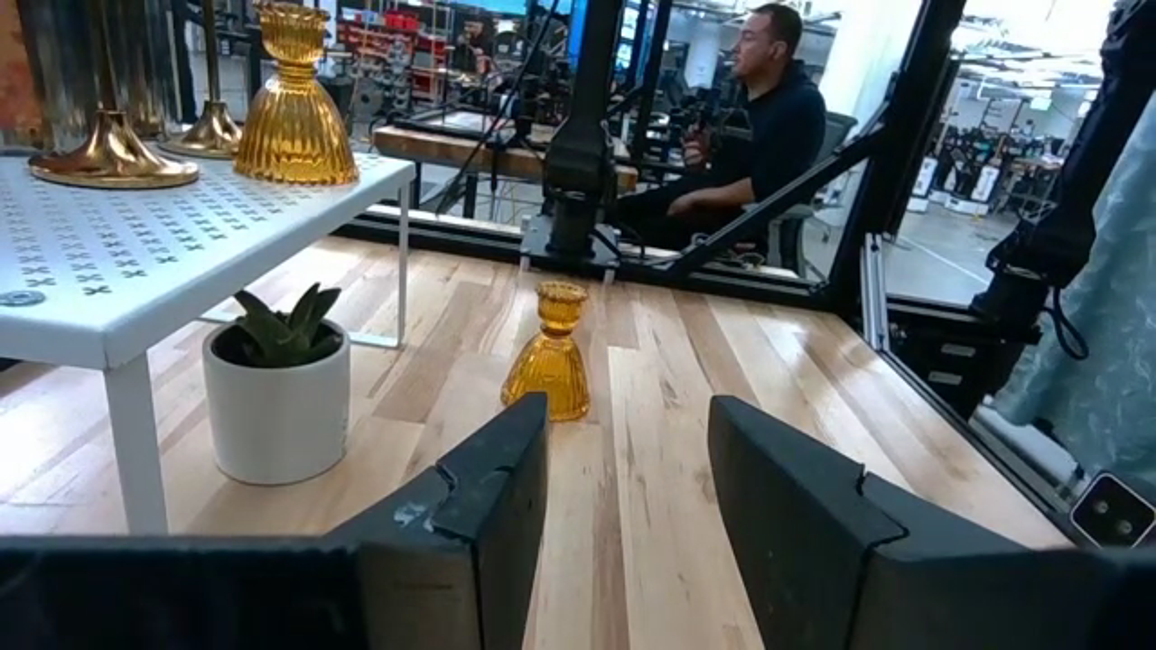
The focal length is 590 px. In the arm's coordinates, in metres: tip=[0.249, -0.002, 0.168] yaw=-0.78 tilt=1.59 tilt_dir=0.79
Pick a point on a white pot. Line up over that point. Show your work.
White pot: pixel (279, 407)
Going straight down, the gripper lands: below the picture
Gap right in the picture: about -0.159 m
Gap up in the picture: about 0.188 m
Picture right, in the arm's axes = (cos(yaw), sin(yaw)) = (cos(-0.78), sin(-0.78)) = (0.711, -0.703)
Picture up, in the arm's axes = (-sin(yaw), cos(yaw)) = (0.703, 0.711)
Move = gap right * picture right + gap up * picture up = -0.159 * (0.711, -0.703) + 0.188 * (0.703, 0.711) = (0.019, 0.245) m
New position = tip + move = (0.249, -0.002) + (0.019, 0.245) = (0.268, 0.243) m
Length of the move = sqrt(0.019^2 + 0.245^2) = 0.246 m
Lined up to begin with (within 0.02 m)? 0.246 >= 0.02, so no
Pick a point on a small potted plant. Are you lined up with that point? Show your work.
Small potted plant: pixel (275, 352)
Going straight down, the gripper lands: below the picture
Gap right in the picture: about -0.169 m
Gap up in the picture: about 0.205 m
Picture right, in the arm's axes = (cos(yaw), sin(yaw)) = (cos(-0.78), sin(-0.78)) = (0.711, -0.703)
Picture up, in the arm's axes = (-sin(yaw), cos(yaw)) = (0.703, 0.711)
Move = gap right * picture right + gap up * picture up = -0.169 * (0.711, -0.703) + 0.205 * (0.703, 0.711) = (0.024, 0.265) m
New position = tip + move = (0.249, -0.002) + (0.024, 0.265) = (0.273, 0.263) m
Length of the move = sqrt(0.024^2 + 0.265^2) = 0.266 m
Lined up (within 0.02 m)? 0.266 >= 0.02, so no
